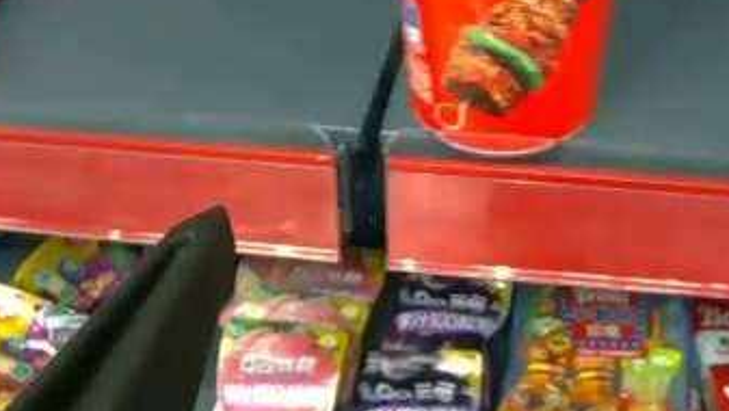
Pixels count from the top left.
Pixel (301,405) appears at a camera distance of 0.601 m.
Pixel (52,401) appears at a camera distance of 0.088 m.
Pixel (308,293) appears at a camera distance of 0.679 m.
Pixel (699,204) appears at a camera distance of 0.214 m.
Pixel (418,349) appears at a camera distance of 0.635 m.
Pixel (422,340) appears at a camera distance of 0.639 m.
